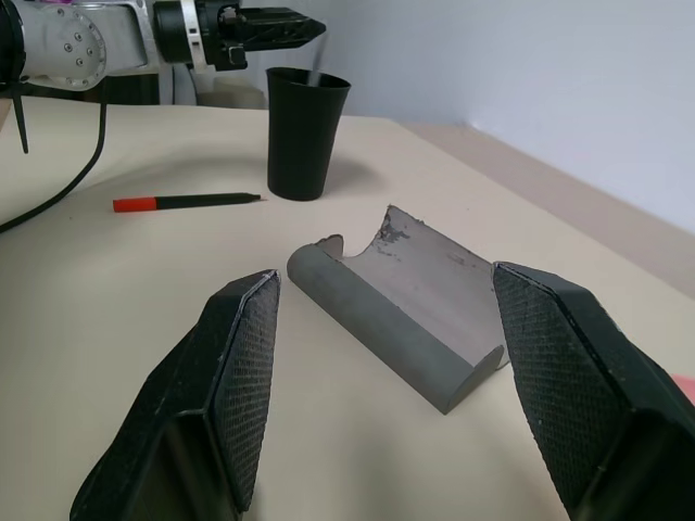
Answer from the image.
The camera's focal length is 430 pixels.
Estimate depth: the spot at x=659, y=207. ~23.9 inches
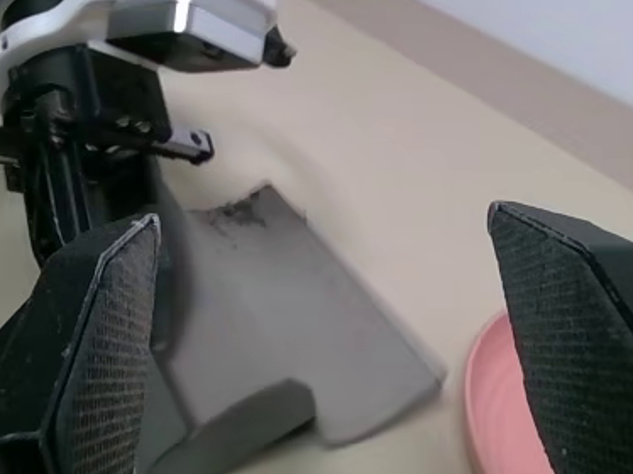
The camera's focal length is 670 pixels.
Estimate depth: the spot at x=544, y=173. ~19.8 inches
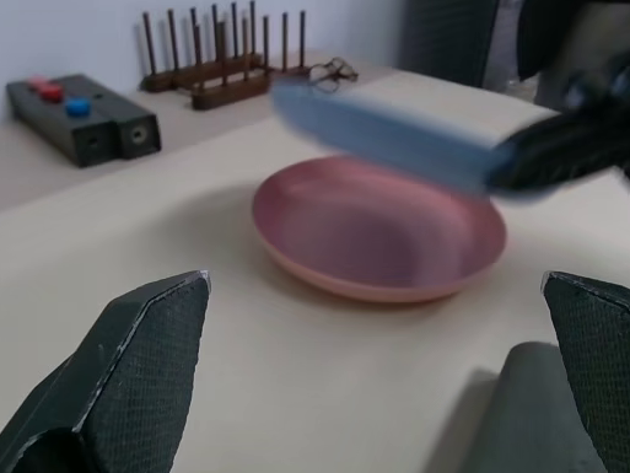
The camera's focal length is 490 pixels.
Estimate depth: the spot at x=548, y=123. ~9.6 inches
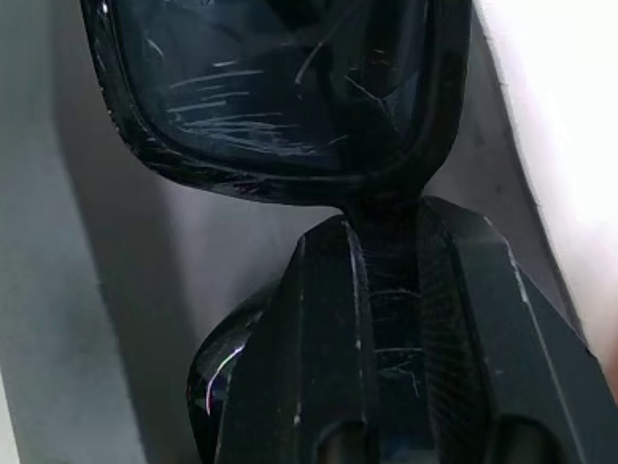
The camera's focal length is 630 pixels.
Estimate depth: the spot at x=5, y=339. ~5.2 inches
